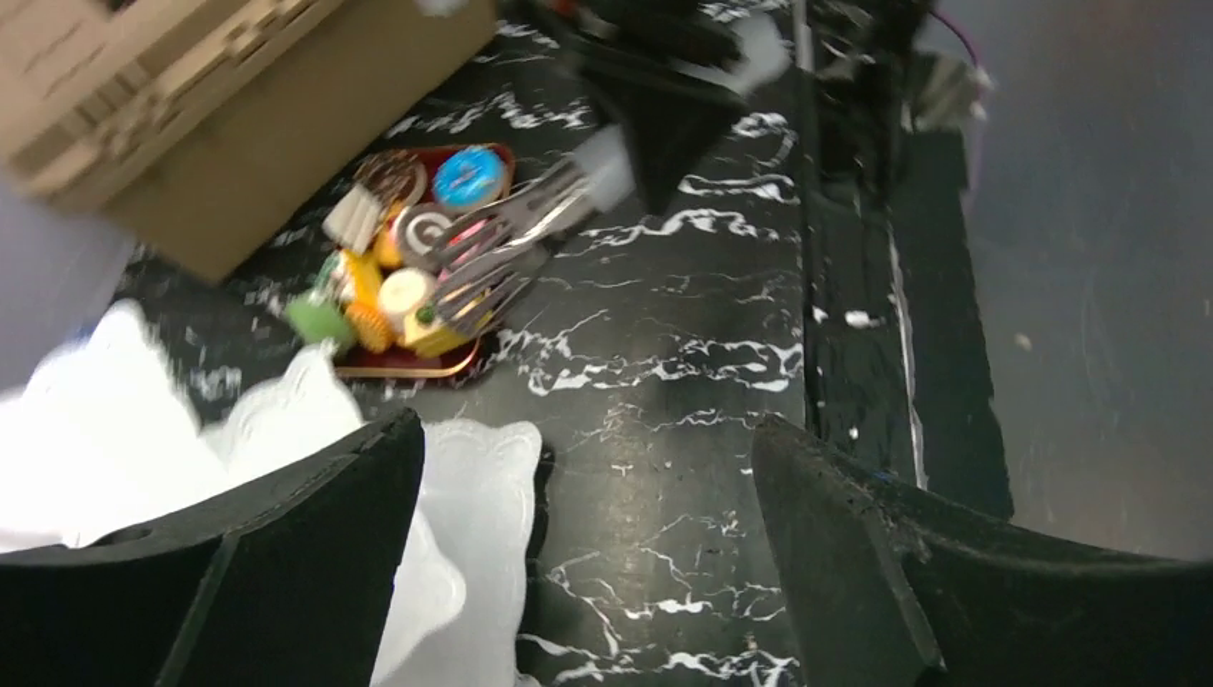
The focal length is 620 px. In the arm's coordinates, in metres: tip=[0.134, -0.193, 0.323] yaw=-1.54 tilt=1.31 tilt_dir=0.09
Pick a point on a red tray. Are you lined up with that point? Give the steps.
Red tray: pixel (394, 364)
Where the gripper would land if lowered vertically: (686, 559)
Offset right in the picture ≈ -0.241 m
Offset up in the picture ≈ 0.165 m
Picture right, in the arm's axes = (cos(yaw), sin(yaw)) = (cos(-1.54), sin(-1.54)) = (0.031, -1.000)
Picture up, in the arm's axes = (-sin(yaw), cos(yaw)) = (1.000, 0.031)
Move = offset right × picture right + offset up × picture up = -0.241 × (0.031, -1.000) + 0.165 × (1.000, 0.031) = (0.158, 0.246) m
Target = tip + move = (0.134, -0.193) + (0.158, 0.246) = (0.292, 0.053) m
Distance to move = √(0.158² + 0.246²) = 0.292 m
Lined up (within 0.02 m)? 0.292 ≥ 0.02, so no
